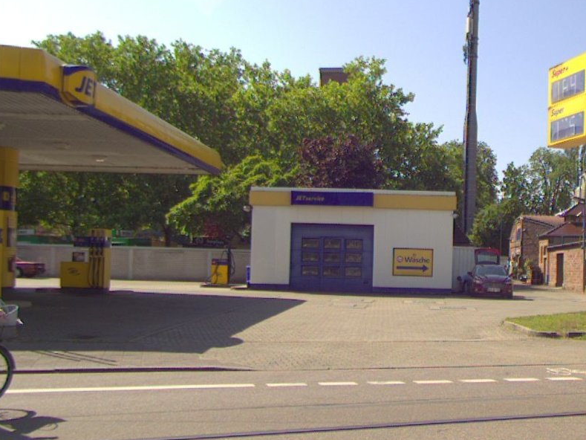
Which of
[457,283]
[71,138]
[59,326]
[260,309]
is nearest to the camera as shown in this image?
[59,326]

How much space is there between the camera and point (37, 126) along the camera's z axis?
2263cm

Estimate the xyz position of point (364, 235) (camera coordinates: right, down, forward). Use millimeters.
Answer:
(3297, 671, 33305)

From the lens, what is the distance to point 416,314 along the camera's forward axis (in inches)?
779

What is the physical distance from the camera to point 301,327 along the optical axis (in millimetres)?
16054

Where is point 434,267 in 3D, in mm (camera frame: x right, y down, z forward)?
(6425, 2084, 32576)

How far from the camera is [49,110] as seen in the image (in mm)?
19270

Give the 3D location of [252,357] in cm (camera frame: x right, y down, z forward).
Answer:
(-63, 215, 1192)

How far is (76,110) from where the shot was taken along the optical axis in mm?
19199

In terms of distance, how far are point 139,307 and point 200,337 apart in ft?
19.7

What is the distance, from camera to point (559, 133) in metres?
18.5

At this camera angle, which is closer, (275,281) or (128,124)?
(128,124)

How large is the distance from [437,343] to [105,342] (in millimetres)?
6015

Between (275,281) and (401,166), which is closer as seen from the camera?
(275,281)

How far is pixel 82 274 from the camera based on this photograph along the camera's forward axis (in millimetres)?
25977

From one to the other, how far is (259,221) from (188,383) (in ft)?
81.4

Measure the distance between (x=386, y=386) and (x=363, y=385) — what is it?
0.94ft

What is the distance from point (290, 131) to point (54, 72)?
37.9 meters

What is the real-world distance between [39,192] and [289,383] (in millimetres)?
52205

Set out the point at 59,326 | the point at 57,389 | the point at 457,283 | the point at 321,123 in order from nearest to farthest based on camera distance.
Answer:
the point at 57,389 < the point at 59,326 < the point at 457,283 < the point at 321,123

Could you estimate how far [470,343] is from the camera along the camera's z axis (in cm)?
1375

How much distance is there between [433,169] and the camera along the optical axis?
55.9 meters

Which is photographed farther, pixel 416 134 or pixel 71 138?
pixel 416 134
